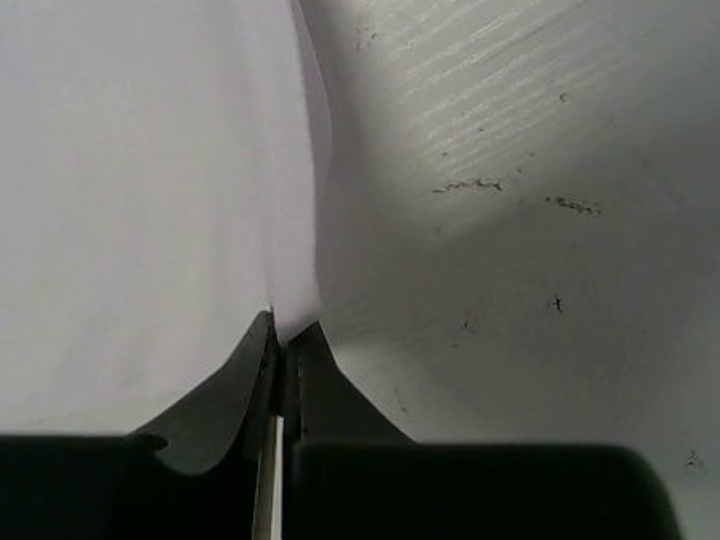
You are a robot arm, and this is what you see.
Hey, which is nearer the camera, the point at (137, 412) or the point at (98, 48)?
point at (98, 48)

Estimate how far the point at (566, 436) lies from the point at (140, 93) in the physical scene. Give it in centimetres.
14.1

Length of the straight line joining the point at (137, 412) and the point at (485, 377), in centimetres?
12.0

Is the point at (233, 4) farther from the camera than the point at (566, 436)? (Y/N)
N.

